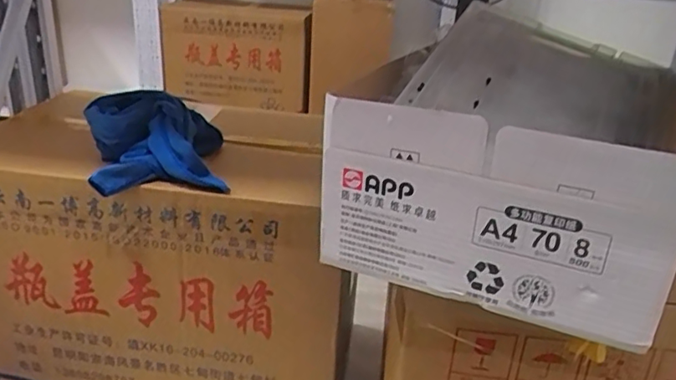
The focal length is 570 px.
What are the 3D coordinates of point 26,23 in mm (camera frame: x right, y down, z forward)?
(-570, -305, 1042)

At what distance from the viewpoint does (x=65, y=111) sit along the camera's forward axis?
108.7 centimetres

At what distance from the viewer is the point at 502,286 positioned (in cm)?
50.9

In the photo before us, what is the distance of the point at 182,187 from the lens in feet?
2.403

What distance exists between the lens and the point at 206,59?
96.57 inches

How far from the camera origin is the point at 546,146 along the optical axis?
45.4cm

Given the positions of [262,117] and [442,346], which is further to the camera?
[262,117]

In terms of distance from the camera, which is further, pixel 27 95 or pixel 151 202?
pixel 27 95

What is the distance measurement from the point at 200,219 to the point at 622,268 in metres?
0.501

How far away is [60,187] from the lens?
29.85 inches

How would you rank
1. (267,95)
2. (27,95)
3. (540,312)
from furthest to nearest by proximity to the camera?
(267,95) > (27,95) > (540,312)

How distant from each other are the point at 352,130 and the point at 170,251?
0.373 metres

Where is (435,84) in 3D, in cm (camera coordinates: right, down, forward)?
(10.6, -11.4, 61.9)

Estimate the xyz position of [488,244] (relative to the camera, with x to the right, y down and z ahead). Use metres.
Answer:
(0.132, 0.048, 0.500)

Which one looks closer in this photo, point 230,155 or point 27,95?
point 230,155

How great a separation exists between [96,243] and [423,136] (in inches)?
20.08

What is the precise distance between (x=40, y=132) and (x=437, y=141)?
840 millimetres

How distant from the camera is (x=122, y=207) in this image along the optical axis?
755 mm

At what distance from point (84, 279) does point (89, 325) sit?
0.077 m

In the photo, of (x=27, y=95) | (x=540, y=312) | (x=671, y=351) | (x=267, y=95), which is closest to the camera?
(x=540, y=312)

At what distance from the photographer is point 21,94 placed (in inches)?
43.20

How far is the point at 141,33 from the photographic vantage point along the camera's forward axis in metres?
2.404

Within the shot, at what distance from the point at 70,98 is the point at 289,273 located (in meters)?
0.626
